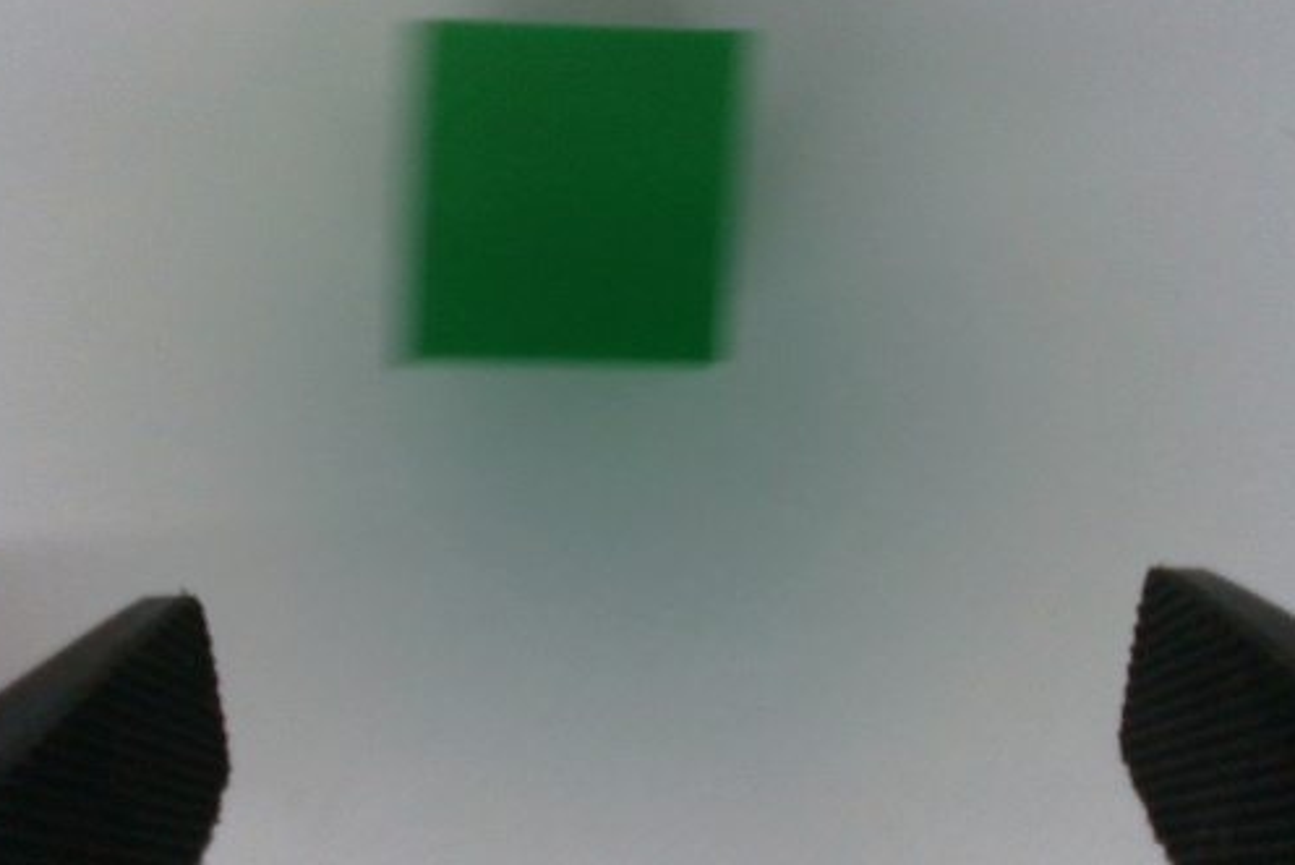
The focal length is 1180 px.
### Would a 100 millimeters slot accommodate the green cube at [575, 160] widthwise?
yep

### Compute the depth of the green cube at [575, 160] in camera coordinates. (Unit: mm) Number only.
169

